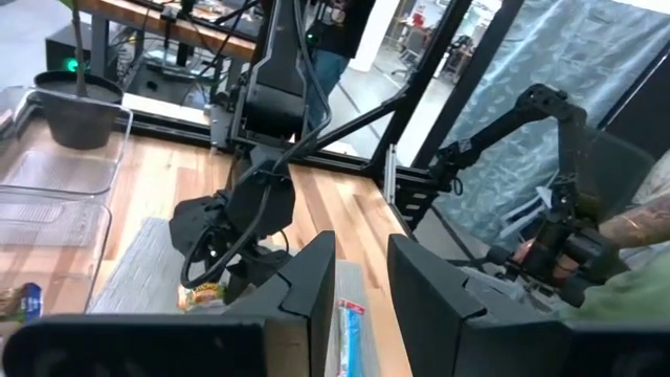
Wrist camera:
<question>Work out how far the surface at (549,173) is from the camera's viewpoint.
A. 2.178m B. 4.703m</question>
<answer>A</answer>
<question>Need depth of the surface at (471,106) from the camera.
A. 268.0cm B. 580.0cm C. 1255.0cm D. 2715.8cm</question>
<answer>A</answer>
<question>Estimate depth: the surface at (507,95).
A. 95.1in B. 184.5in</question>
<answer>A</answer>
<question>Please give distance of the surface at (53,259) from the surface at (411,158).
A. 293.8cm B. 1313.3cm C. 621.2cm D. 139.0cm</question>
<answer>A</answer>
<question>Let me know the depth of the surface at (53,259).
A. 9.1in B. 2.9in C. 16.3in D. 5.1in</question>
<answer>C</answer>
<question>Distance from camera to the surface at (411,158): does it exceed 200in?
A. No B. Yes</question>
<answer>A</answer>
